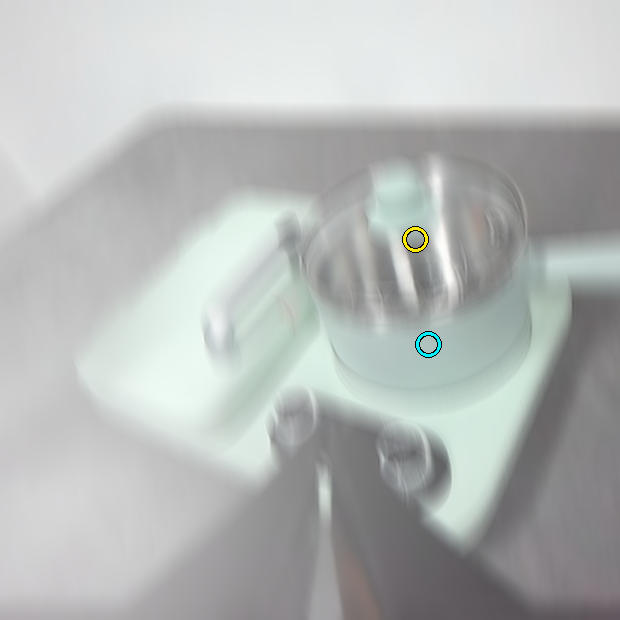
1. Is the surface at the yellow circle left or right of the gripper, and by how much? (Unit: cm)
Maybe 6.2 cm right.
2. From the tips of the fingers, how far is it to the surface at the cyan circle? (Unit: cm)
My estimate: 25.2 cm.
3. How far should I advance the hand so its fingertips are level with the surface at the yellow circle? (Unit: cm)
Roughly 27.1 cm.
